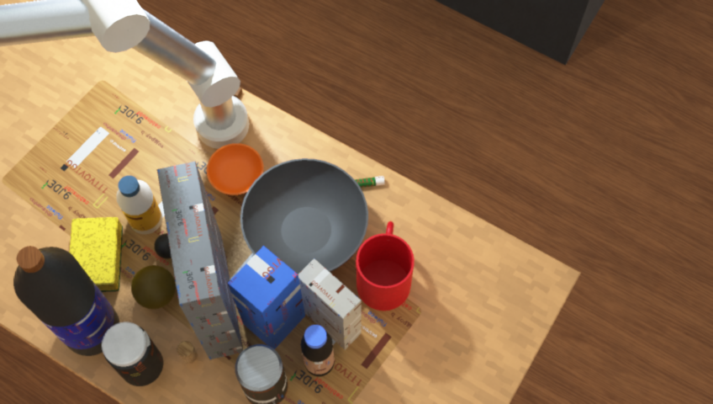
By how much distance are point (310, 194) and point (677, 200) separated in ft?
4.25

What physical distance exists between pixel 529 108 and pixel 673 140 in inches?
15.16

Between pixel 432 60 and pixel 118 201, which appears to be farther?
pixel 432 60

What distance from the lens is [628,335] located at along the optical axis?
2.38 meters

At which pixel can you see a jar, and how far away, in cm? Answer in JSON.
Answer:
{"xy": [132, 353], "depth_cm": 136.1}

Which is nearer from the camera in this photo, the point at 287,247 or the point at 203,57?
the point at 203,57

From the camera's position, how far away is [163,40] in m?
1.32

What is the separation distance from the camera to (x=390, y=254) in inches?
59.84

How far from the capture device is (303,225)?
1571mm

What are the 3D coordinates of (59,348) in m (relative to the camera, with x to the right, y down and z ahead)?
(-0.451, 0.223, 1.496)

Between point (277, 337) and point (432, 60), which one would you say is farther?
point (432, 60)

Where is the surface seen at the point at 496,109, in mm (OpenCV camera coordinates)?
(374, -246, 2629)

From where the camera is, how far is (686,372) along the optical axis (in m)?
2.34

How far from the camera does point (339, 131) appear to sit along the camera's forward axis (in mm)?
2604

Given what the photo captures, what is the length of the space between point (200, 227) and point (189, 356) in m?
0.27

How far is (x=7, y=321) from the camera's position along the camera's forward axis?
151.4 centimetres

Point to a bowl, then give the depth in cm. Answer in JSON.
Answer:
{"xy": [234, 168], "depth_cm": 161.1}

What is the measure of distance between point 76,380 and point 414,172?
980 mm

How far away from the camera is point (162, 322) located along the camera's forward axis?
4.961 ft
